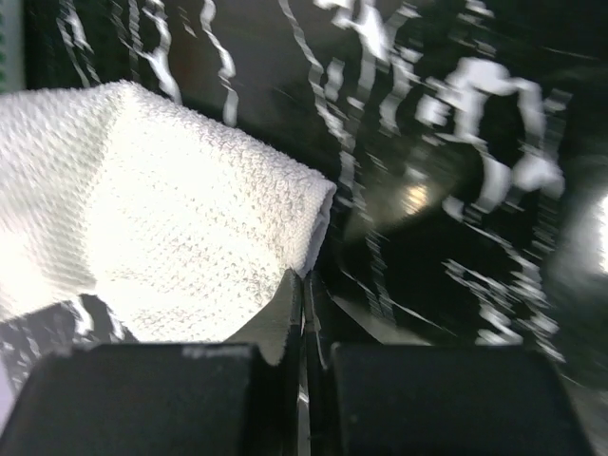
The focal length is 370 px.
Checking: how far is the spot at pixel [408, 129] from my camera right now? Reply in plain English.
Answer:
Around 11.8 cm.
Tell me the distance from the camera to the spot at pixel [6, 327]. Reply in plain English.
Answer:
39.1 cm from the camera.
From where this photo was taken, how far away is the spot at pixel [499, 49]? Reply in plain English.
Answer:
It's about 10.0 cm away.
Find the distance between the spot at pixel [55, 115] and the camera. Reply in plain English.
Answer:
Roughly 16.5 cm.
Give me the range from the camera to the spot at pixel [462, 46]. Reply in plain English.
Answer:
About 10.4 cm from the camera.
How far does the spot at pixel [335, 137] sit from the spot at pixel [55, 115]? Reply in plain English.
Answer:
My estimate is 12.9 cm.
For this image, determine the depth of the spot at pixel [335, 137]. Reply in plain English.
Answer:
Approximately 13.2 cm.
